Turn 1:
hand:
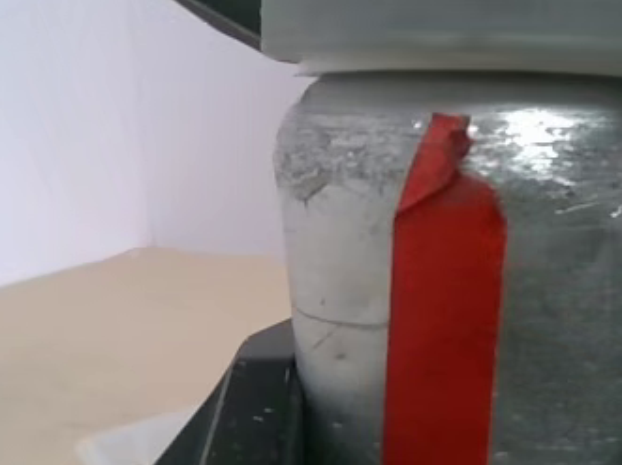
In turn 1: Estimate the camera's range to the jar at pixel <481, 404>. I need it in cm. approximately 6.3 cm
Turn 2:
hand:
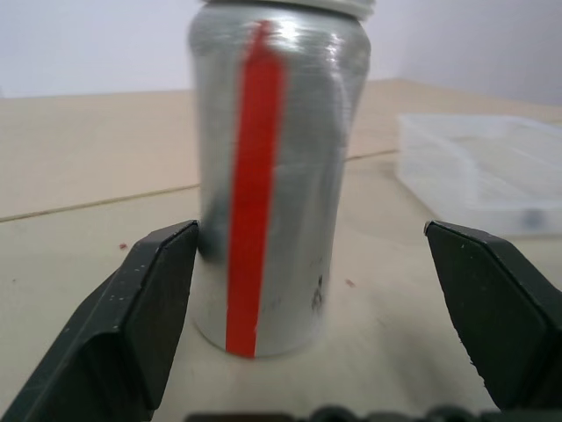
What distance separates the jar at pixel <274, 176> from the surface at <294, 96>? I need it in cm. approximately 1.9 cm
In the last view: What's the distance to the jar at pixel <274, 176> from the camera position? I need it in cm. approximately 8.2 cm
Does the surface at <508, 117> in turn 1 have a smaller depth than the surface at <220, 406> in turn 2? yes
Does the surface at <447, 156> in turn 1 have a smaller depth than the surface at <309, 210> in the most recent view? yes
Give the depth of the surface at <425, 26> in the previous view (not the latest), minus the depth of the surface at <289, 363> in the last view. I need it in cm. -5.2 cm
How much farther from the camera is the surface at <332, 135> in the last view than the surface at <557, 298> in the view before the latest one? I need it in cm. 2.0 cm
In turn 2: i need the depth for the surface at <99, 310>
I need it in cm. approximately 6.1 cm
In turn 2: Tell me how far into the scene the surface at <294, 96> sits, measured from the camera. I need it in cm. approximately 7.3 cm
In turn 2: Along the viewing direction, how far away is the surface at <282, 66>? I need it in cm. approximately 7.1 cm
